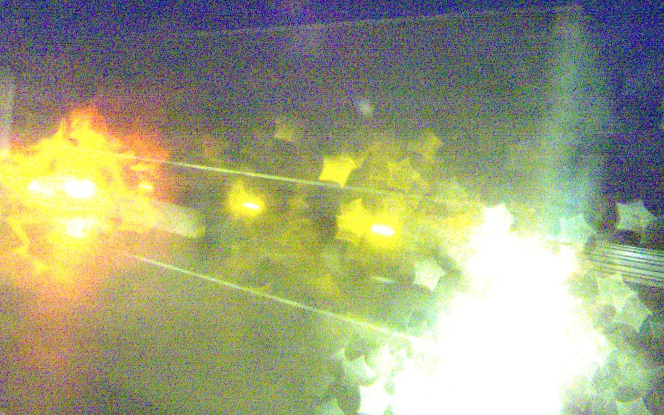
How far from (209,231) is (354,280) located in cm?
281

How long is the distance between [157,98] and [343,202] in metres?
5.14

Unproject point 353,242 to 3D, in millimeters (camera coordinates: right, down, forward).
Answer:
(327, 489, 7843)

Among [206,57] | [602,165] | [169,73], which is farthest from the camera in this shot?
[169,73]

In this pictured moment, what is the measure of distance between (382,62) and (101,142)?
7090 millimetres

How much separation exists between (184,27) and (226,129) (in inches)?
93.2

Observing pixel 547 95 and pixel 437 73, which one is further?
pixel 437 73

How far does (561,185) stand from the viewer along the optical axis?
19.6 ft

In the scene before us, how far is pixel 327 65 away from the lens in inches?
331

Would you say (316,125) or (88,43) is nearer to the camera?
(316,125)

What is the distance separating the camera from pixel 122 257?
868cm

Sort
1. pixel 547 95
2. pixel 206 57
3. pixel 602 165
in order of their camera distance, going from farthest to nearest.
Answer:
pixel 206 57
pixel 547 95
pixel 602 165

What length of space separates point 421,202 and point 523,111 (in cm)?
179

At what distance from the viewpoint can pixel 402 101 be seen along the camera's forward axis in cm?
743

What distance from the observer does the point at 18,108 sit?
14.5 m

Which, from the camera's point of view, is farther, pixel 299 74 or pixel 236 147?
pixel 236 147

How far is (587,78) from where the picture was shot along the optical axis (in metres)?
5.91

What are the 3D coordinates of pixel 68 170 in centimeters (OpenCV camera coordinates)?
(-597, -82, 1302)

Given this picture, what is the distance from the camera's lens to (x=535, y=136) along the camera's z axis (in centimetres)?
621

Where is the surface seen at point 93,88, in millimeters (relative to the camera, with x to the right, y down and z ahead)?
(-5183, -2521, 12390)

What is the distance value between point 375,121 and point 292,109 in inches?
66.6

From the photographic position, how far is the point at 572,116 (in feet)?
19.7

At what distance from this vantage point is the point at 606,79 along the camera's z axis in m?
5.74
